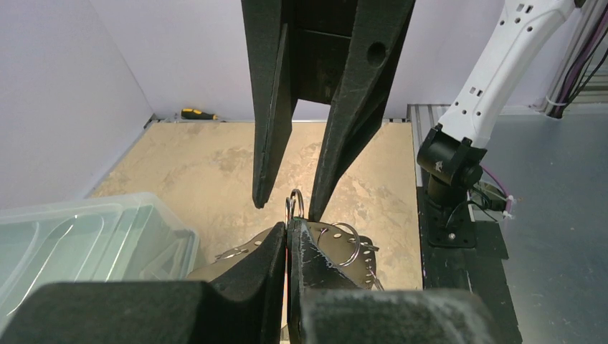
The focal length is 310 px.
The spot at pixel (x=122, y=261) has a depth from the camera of 308 mm.
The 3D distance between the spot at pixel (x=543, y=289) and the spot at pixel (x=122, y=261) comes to 526 mm.
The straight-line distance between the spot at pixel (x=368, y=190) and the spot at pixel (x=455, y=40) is 366 mm.
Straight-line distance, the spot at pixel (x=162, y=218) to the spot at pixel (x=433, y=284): 385 mm.
